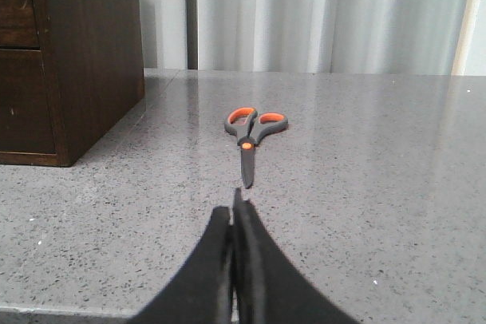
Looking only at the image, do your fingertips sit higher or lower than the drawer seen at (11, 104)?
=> lower
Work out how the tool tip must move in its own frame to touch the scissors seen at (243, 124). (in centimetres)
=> 1.3 centimetres right / 9.3 centimetres down / 34.9 centimetres forward
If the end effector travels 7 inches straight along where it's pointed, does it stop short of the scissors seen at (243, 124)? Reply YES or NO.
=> YES
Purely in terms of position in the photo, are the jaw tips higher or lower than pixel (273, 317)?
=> higher
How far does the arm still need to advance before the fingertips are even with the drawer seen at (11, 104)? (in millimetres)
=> 246 millimetres
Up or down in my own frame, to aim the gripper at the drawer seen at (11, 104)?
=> down
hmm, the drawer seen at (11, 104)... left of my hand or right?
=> left
